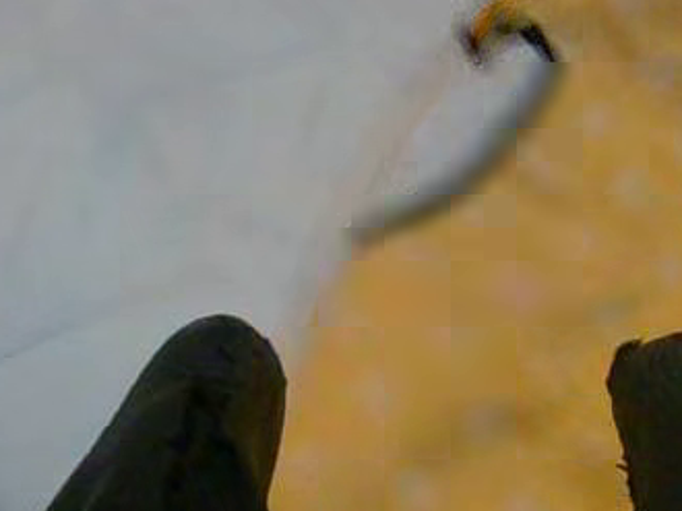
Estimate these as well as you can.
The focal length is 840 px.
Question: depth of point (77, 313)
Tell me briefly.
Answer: 27.4 centimeters or so.

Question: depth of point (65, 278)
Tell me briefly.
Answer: 28.2 centimeters or so.

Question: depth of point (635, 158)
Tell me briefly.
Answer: 28.9 centimeters or so.

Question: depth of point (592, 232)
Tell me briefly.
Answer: 27.6 centimeters or so.

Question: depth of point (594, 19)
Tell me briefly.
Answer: 30.2 centimeters or so.

